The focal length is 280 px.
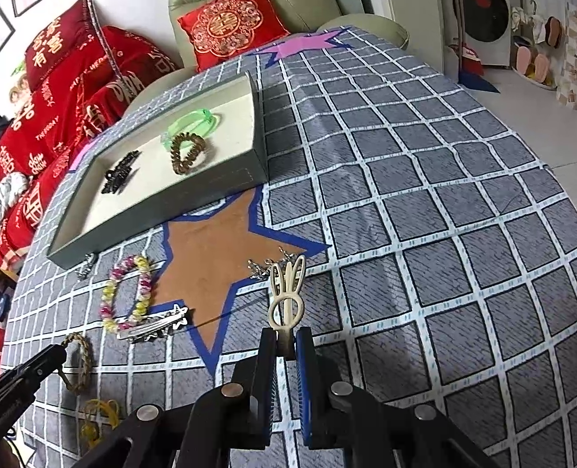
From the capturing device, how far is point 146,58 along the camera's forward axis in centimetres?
121.7

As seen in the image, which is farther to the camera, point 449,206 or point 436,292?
point 449,206

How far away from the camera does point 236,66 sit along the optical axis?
0.480 m

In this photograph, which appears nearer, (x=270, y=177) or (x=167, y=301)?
(x=167, y=301)

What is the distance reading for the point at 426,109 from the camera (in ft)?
0.769

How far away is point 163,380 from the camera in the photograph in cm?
15.1

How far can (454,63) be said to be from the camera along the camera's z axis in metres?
1.103

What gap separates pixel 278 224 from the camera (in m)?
0.196

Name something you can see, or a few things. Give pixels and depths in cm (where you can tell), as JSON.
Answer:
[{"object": "cream rabbit-shaped hair clip", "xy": [286, 294], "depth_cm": 13.4}, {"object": "yellow hair tie", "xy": [99, 414]}, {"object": "silver trinket", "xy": [260, 269], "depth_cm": 17.6}]

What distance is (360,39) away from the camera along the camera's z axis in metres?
0.408

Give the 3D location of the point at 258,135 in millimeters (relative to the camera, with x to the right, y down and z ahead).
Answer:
(-26, -88, 231)

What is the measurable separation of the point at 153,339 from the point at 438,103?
34.2 cm

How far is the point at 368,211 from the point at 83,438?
0.300m

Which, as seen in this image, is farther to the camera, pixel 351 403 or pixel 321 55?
pixel 321 55

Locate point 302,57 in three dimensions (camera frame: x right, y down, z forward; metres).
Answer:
(0.025, -0.311, 0.406)

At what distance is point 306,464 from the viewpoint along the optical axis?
0.336 feet

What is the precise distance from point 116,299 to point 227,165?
0.505 ft

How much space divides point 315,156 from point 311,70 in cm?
22.1
